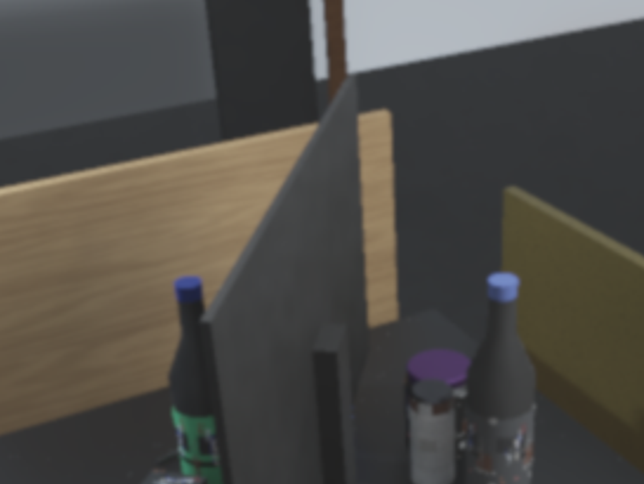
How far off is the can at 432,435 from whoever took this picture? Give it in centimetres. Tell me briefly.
Roughly 120.7 cm from the viewpoint.
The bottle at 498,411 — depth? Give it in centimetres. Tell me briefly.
It's 111.3 cm away.
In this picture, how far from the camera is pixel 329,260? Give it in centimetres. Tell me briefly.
The depth is 110.5 cm.
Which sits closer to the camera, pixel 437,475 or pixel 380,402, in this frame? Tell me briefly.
Pixel 437,475 is the nearer one.
